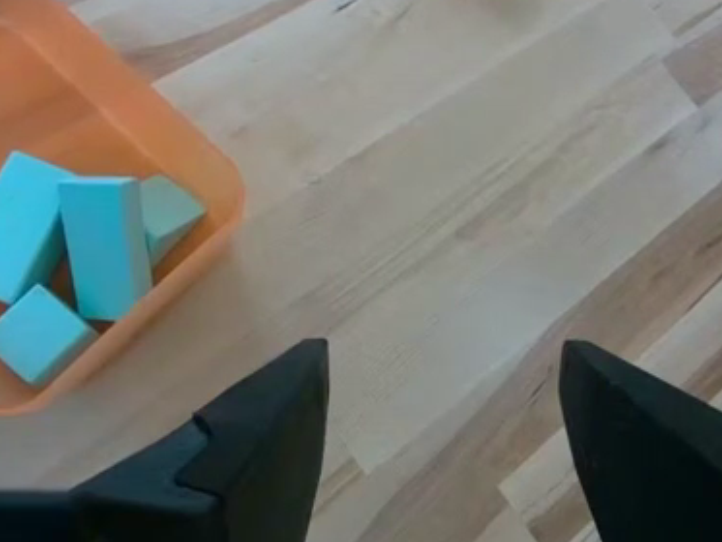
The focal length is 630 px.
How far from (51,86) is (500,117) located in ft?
0.778

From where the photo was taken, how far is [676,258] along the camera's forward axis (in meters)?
0.353

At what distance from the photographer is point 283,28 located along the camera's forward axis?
0.346 metres

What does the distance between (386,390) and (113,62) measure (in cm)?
19.2

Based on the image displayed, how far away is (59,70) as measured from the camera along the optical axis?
31.9 cm

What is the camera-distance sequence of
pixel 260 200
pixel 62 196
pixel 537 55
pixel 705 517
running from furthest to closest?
pixel 537 55
pixel 260 200
pixel 62 196
pixel 705 517

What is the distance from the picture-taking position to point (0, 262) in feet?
0.875

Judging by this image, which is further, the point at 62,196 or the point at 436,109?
the point at 436,109

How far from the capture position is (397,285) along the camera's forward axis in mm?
324

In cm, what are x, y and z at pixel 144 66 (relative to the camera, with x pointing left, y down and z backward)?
(11.1, -10.6, -32.8)

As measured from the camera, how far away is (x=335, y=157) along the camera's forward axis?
334mm

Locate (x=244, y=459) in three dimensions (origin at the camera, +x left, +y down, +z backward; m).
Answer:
(0.012, 0.019, -0.066)

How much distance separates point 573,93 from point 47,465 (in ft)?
1.106

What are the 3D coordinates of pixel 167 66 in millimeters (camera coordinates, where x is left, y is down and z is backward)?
(100, -106, -330)

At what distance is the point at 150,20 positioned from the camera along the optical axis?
334 millimetres

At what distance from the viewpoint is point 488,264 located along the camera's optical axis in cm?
33.4

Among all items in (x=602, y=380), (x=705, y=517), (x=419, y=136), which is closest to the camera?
(x=705, y=517)

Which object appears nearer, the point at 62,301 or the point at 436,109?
the point at 62,301

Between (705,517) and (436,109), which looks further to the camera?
(436,109)

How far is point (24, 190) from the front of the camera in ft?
0.899

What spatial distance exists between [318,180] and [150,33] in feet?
0.386

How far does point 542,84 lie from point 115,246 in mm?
253

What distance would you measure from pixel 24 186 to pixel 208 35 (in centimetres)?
12.6
